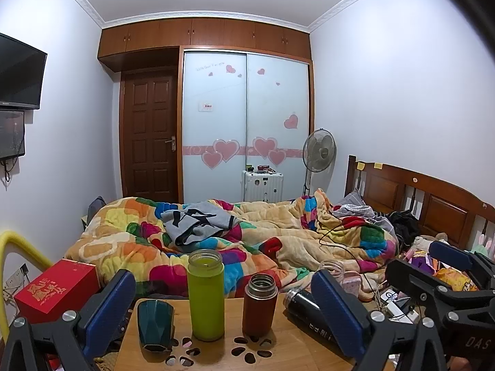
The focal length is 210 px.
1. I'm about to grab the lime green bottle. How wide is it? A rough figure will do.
59 mm
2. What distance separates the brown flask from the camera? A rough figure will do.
332 mm
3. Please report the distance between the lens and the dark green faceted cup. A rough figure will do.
316 mm
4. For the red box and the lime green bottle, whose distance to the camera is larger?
The red box
